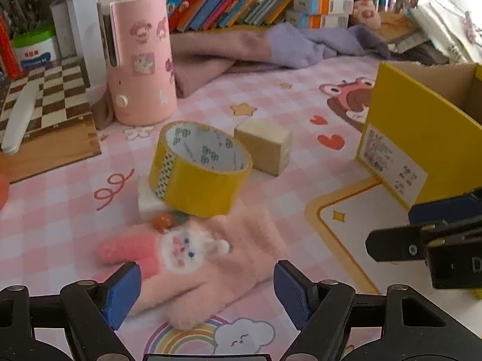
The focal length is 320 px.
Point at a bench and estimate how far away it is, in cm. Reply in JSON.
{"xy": [294, 99], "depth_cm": 44.7}
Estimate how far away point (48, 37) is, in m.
0.49
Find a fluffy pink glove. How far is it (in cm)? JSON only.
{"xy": [207, 258], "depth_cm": 24.2}
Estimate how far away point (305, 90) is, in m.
0.47
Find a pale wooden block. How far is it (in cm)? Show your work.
Position in the image: (263, 144)
Endpoints: (233, 132), (289, 156)
Span in pixels = √((289 - 233)² + (156 - 132)²) = 61 px
True span ≈ 6.1 cm
Distance = focal length × true span / span in pixels = 320 × 6.1 / 61 = 32.0 cm
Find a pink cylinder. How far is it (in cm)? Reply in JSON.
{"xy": [143, 56], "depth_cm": 34.0}
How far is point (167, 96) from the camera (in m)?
0.39
